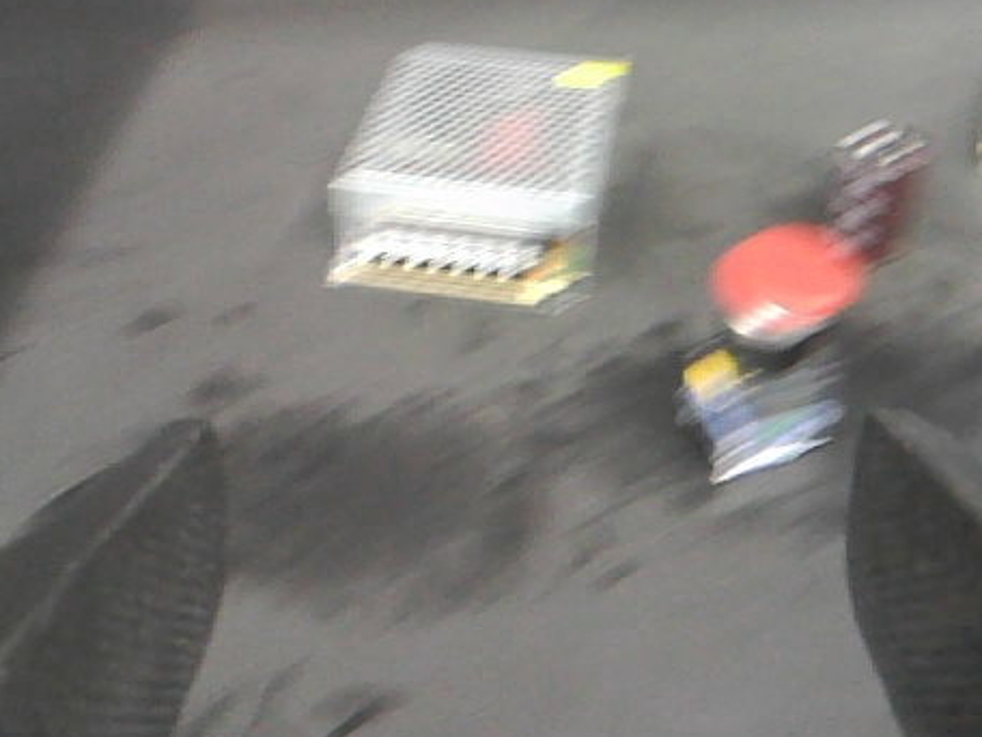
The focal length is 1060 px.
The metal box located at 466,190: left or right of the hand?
Left.

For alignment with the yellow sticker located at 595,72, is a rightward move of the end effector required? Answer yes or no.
Yes.

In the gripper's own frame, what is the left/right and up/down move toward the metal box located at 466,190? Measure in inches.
Left by 1 in and down by 3 in.

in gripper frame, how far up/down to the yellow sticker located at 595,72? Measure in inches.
Down by 2 in.

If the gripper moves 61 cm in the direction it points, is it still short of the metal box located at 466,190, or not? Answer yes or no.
No.

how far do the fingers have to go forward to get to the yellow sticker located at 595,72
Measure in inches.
15 in.

